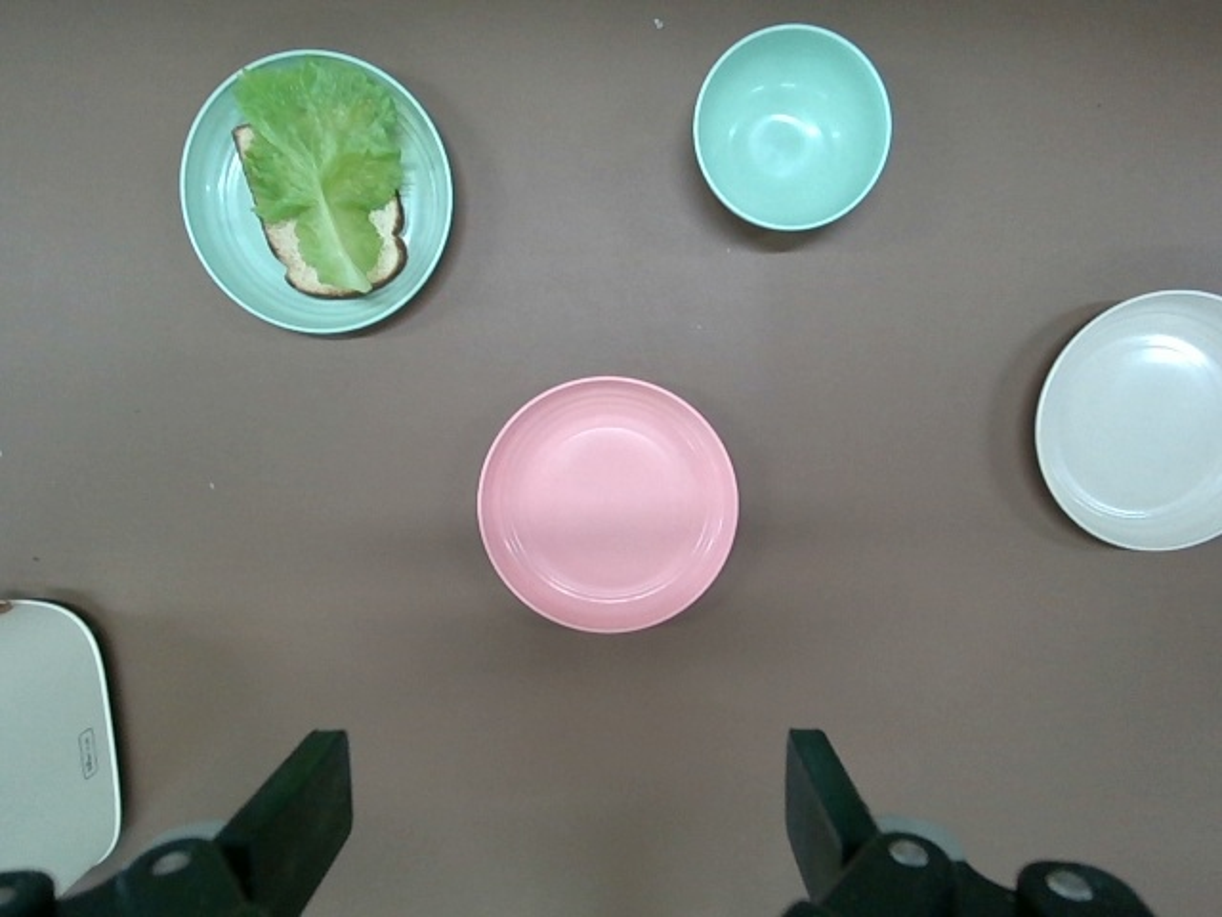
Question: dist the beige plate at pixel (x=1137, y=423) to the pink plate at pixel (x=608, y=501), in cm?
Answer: 40.9cm

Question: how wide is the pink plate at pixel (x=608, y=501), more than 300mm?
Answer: no

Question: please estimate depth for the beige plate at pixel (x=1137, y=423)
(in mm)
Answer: 560mm

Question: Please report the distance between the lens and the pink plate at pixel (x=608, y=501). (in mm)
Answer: 582mm

